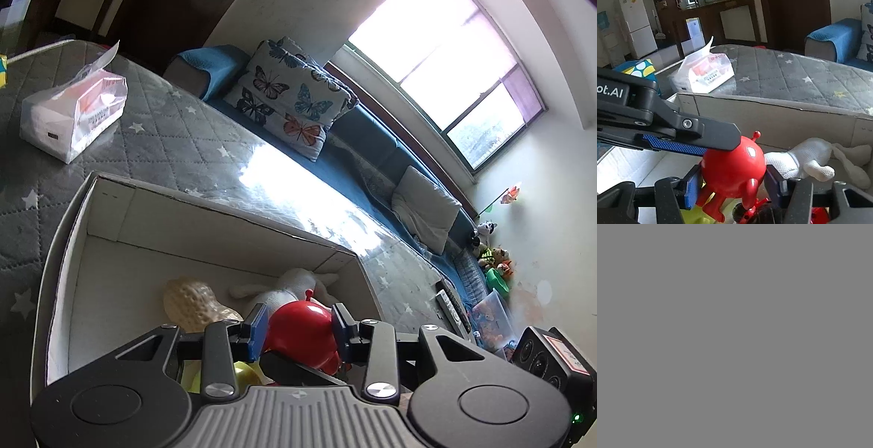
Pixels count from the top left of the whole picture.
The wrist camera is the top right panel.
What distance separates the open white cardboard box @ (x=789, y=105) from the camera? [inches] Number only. 9
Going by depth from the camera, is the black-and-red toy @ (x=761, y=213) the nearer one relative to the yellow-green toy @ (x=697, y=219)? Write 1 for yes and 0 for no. 1
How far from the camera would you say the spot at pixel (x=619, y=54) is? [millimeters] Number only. 3764
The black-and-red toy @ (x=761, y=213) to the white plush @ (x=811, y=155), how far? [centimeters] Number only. 8
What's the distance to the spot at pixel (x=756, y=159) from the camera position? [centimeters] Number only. 12
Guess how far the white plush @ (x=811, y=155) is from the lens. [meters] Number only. 0.19
